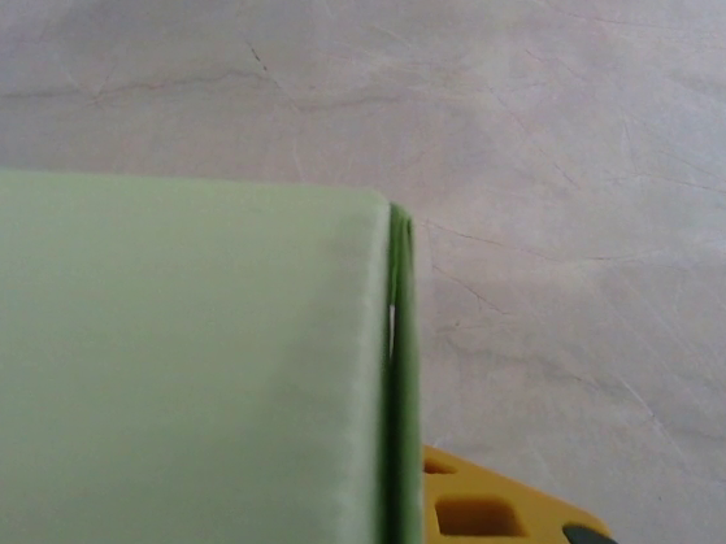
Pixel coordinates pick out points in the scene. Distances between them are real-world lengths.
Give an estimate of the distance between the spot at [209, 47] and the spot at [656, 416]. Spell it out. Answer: twenty-two centimetres
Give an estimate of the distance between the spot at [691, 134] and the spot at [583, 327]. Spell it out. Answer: ten centimetres
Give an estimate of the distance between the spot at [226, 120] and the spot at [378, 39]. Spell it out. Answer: eight centimetres
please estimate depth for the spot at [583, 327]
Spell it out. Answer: fifteen centimetres
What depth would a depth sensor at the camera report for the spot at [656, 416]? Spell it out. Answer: fourteen centimetres
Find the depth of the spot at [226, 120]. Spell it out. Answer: twenty centimetres
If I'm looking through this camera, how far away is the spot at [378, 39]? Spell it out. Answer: twenty-three centimetres
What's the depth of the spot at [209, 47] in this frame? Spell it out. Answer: twenty-three centimetres
